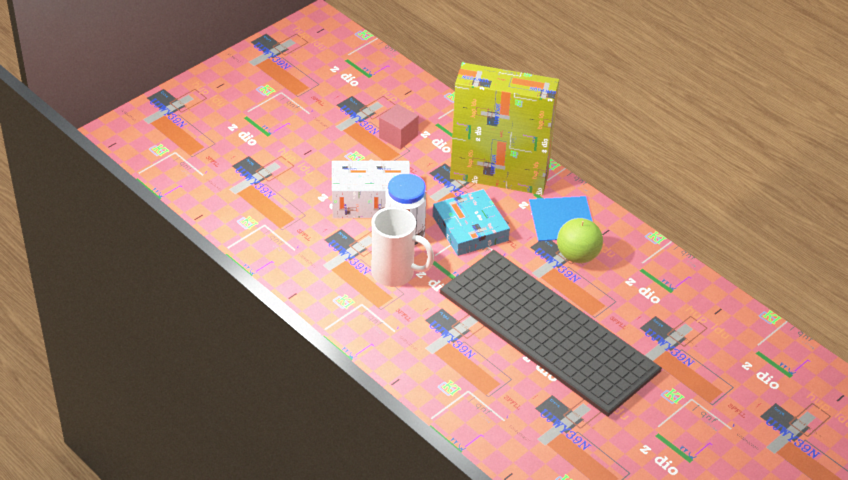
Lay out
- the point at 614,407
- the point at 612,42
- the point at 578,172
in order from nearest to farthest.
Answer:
the point at 614,407
the point at 578,172
the point at 612,42

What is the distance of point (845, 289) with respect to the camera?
3.856 m

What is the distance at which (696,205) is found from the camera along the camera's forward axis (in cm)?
403.8

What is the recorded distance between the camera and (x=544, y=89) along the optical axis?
2.740 meters

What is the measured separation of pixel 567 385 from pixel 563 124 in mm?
1747

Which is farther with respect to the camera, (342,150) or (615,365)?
(342,150)

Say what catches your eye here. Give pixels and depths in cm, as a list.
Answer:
- box (362, 186): 278.2 cm
- block (398, 126): 291.7 cm

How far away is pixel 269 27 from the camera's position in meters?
3.181

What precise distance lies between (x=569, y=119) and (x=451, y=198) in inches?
58.42

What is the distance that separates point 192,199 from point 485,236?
509mm

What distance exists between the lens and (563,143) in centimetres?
418.2

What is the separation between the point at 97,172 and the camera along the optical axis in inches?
103.71

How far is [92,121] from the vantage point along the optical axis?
297.6 cm

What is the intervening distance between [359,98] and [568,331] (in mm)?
671

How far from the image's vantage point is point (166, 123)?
9.772 ft

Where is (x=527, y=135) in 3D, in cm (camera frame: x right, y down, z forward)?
(17.4, -17.5, 278.8)

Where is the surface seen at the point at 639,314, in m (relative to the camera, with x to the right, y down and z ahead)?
(0.348, 0.120, 2.688)

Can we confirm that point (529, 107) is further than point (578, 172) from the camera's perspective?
No
